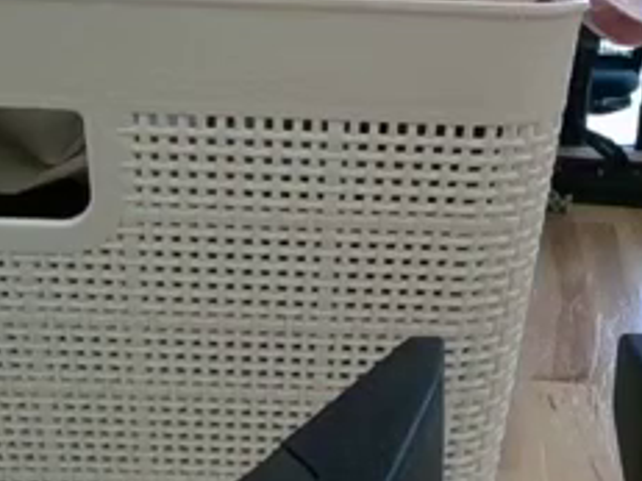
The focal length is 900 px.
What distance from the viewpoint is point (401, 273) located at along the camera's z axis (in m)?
0.199

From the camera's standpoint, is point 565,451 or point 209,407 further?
point 565,451

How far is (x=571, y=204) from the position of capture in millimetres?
912

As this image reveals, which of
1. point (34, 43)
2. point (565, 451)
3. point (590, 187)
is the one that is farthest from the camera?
point (590, 187)

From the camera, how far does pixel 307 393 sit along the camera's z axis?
0.214 m

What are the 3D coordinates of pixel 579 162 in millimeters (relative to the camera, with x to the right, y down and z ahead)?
(289, -87, 976)

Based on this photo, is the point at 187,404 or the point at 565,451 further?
the point at 565,451

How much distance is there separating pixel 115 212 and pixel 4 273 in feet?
0.099

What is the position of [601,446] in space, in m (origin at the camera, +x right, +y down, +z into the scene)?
(0.154, 0.112, 0.480)

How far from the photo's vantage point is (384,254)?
19.7cm

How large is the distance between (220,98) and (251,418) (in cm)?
7.9

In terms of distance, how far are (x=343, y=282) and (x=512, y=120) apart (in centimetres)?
5.2

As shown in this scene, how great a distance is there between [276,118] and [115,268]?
5.1cm

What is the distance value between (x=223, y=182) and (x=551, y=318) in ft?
1.616

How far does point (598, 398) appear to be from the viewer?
0.529 metres

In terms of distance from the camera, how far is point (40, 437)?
0.225m

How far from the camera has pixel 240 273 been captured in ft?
0.663

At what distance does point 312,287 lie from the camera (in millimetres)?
202

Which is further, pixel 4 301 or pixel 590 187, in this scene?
pixel 590 187

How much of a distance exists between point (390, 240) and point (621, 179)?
803mm

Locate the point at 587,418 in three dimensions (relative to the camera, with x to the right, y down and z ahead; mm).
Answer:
(155, 103, 509)

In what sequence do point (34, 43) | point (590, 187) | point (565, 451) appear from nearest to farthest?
point (34, 43) < point (565, 451) < point (590, 187)

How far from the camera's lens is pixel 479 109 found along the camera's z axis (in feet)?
0.592
